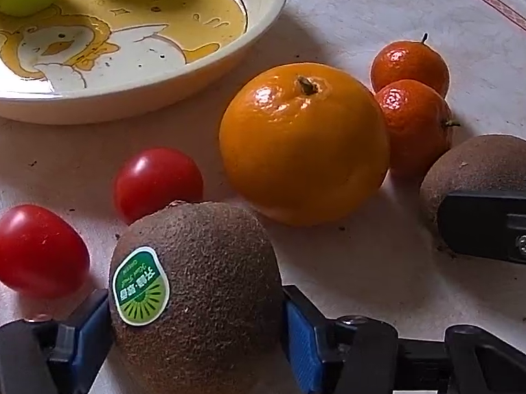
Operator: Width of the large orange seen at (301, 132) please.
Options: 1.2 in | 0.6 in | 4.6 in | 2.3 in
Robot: 2.3 in
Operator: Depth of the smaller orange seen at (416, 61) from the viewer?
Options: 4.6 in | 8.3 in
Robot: 8.3 in
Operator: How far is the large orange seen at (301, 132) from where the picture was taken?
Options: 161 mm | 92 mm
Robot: 161 mm
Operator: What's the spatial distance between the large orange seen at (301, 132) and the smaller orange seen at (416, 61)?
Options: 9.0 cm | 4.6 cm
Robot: 9.0 cm
